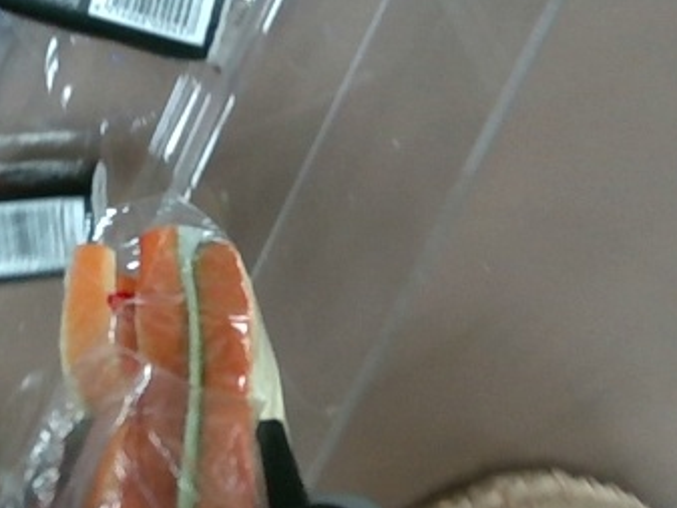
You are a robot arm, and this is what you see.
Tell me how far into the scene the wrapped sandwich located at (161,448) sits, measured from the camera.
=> about 13.3 cm
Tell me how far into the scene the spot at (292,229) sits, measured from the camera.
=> about 37.9 cm
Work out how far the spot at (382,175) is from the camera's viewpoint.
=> about 38.3 cm
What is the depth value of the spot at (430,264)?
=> about 40.3 cm
